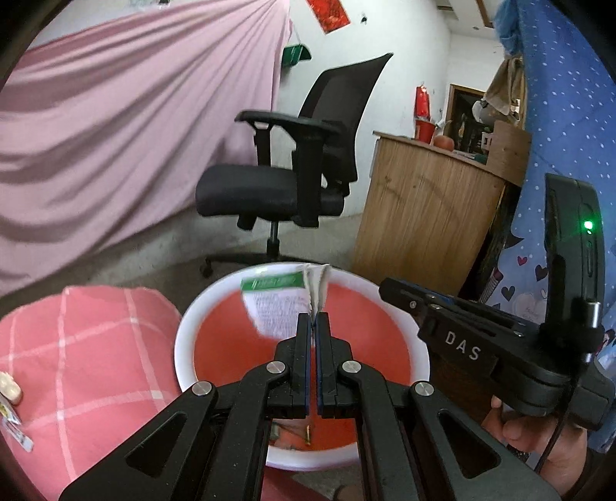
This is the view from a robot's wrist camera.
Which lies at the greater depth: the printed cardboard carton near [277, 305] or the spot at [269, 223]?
The spot at [269, 223]
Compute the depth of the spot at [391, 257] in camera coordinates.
72.1 cm
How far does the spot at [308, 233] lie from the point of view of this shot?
154.4 cm
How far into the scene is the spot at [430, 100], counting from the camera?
222.0 cm
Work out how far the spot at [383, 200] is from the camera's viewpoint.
68.4 cm
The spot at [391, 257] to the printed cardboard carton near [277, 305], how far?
64.2 cm
